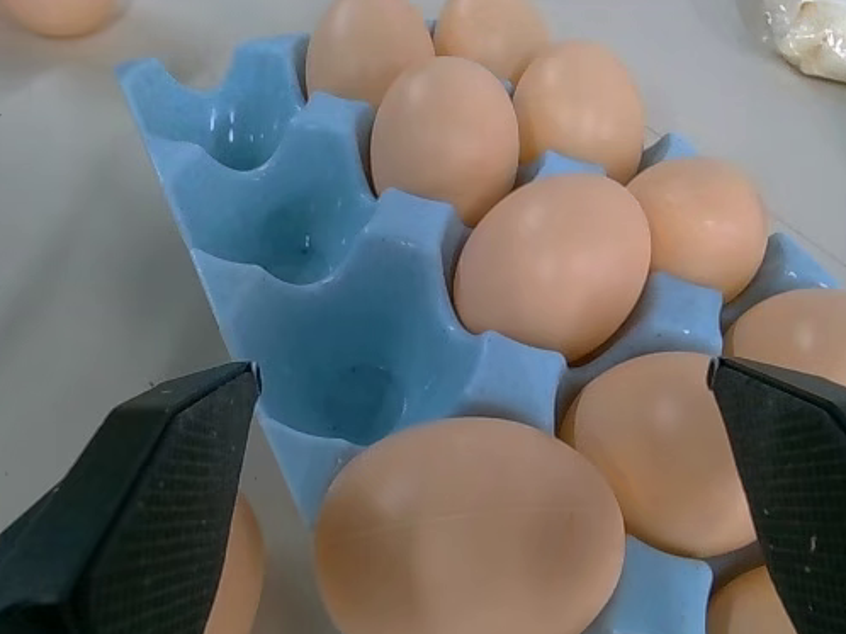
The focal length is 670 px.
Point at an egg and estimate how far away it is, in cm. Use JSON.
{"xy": [469, 541], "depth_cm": 9.6}
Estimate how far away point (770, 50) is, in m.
0.32
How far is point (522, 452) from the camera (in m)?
0.10
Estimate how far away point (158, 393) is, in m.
0.08
